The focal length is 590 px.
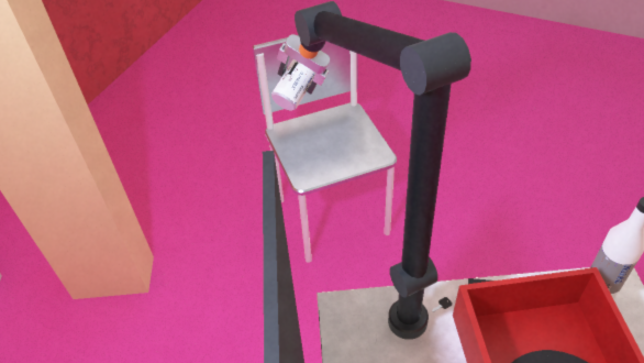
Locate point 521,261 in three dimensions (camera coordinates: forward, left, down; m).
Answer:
(2.499, -0.867, 0.346)

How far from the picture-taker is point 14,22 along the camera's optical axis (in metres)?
1.56

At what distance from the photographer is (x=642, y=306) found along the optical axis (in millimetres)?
1278

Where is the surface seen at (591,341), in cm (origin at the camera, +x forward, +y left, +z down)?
(122.1, -57.9, 34.3)

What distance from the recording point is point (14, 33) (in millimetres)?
1586

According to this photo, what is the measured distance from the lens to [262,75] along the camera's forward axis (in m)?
2.27

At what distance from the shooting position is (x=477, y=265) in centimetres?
249.5

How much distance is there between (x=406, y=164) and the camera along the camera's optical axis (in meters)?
2.94

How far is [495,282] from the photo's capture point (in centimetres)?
120.0

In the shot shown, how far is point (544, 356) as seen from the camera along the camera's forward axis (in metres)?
1.19

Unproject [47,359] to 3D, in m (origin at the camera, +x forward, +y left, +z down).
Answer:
(2.292, 1.060, 0.688)

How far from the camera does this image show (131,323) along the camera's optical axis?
2.38m

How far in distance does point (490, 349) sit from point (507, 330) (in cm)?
6.2

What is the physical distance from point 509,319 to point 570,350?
0.14 m
